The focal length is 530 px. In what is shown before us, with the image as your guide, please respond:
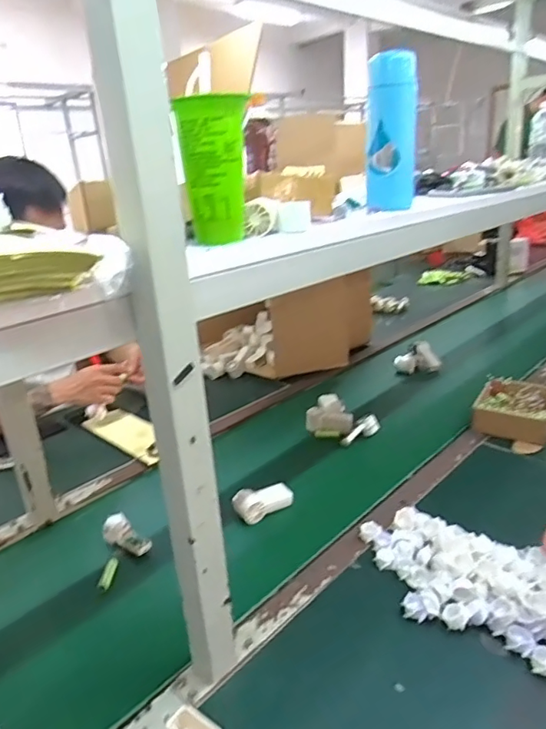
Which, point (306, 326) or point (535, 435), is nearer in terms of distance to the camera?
point (535, 435)

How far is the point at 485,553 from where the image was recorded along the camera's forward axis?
685mm

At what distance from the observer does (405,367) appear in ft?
4.584

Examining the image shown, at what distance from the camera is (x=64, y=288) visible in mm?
377

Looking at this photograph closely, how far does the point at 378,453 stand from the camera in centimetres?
112.0

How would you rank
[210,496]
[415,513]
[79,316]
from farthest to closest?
[415,513] > [210,496] > [79,316]

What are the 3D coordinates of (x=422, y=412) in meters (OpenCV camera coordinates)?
(0.382, 0.123, 1.361)

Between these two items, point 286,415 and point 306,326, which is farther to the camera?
point 306,326

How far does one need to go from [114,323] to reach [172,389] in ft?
0.246

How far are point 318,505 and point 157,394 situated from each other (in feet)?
2.583

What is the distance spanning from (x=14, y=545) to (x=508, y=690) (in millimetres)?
712

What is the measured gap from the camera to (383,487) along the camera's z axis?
112.0cm

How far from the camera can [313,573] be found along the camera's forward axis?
0.713 metres

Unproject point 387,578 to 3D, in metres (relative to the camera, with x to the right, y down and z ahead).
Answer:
(0.151, 0.283, 0.699)

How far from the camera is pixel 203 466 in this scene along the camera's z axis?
1.623 ft

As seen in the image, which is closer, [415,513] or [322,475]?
[415,513]

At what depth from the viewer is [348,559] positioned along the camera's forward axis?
2.452 feet

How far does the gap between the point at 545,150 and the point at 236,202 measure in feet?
6.314

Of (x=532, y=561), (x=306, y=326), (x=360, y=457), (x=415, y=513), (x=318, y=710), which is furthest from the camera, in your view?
(x=306, y=326)

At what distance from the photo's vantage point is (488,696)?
22.39 inches

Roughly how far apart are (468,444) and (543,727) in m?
0.584

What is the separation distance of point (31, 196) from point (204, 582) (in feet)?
3.015

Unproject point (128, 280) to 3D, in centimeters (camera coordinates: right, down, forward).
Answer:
(-11.6, -6.8, 42.1)
